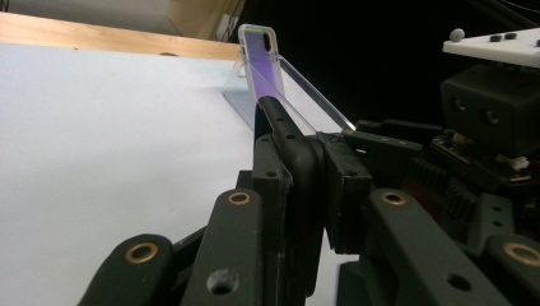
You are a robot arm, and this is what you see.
depth at the spot at pixel (387, 198):
7.4 centimetres
how much farther the spot at pixel (167, 69) is than the spot at pixel (354, 135):
23.4 centimetres
measured depth of the spot at pixel (181, 256):
7.3 centimetres
nearer of the spot at pixel (117, 77) and the spot at pixel (241, 83):
the spot at pixel (117, 77)
the spot at pixel (37, 19) depth value:
37.6 centimetres
Distance (the spot at pixel (37, 19), the spot at pixel (167, 69)):
18.0 centimetres
the spot at pixel (387, 198) to the spot at pixel (354, 135) straight line:
10.1 centimetres
